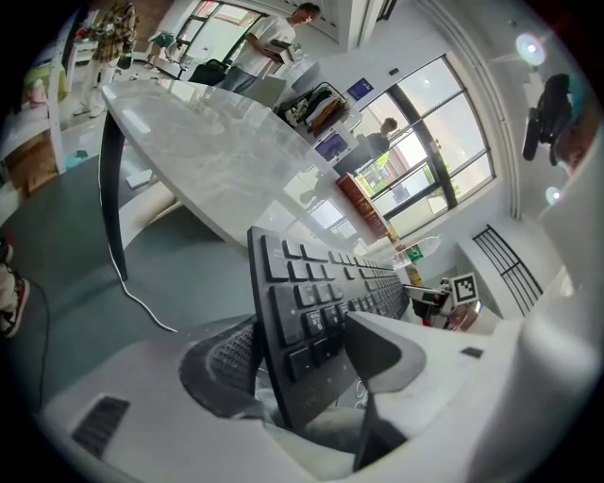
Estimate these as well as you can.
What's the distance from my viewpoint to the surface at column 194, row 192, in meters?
Roughly 0.094 meters
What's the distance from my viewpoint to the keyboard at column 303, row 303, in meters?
Roughly 0.091 meters
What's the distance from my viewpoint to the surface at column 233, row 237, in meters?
Roughly 0.103 meters
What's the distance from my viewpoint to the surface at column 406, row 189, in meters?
Roughly 3.049 meters
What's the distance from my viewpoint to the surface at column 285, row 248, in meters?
Roughly 0.102 meters
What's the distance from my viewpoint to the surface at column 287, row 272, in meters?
Roughly 0.096 meters
